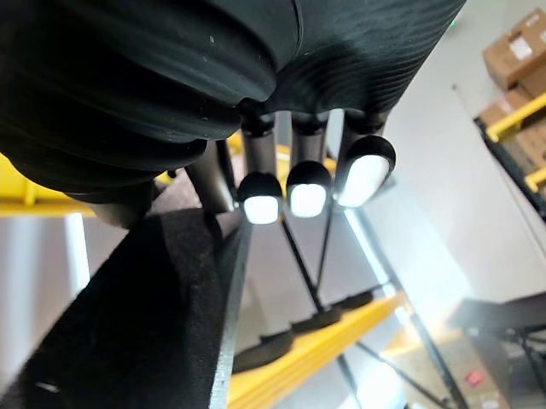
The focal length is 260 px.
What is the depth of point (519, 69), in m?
1.321
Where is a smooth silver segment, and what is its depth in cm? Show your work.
Position in the image: (260, 157)
Edges: (258, 134), (261, 172)
Size in the image = √((261 − 258)² + (172 − 134)²) = 38 px
Physical size ≈ 1.8 cm
Distance from the camera = focal length × physical size / size in the image = 260 × 1.8 / 38 = 12.3 cm
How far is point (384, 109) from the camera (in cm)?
9.3
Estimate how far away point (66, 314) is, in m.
0.095
